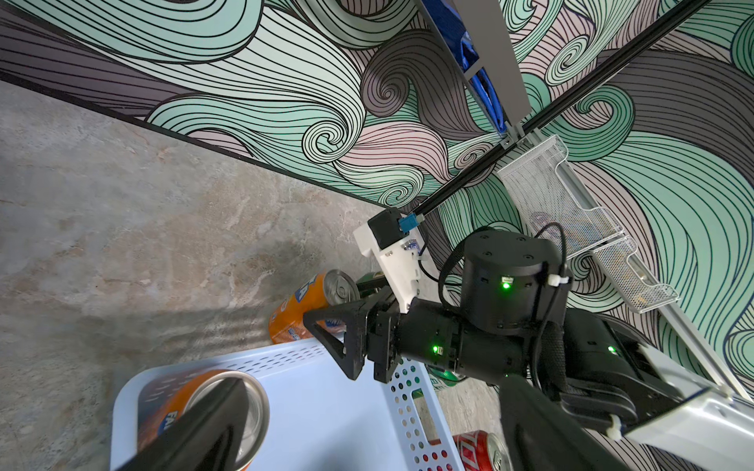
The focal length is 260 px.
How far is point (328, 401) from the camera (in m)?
0.34
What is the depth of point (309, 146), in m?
0.54
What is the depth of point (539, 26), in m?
0.50
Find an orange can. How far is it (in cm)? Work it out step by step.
Position in the image: (328, 290)
Edge pixels: (271, 339), (349, 276)
Size in the image = √((349 − 271)² + (339 − 276)²) = 100 px
True size ≈ 12.1 cm
Distance from the camera = focal length × true size ÷ size in the image = 260 × 12.1 ÷ 100 = 31.5 cm
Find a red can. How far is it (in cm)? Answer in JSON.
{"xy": [483, 452], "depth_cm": 35.1}
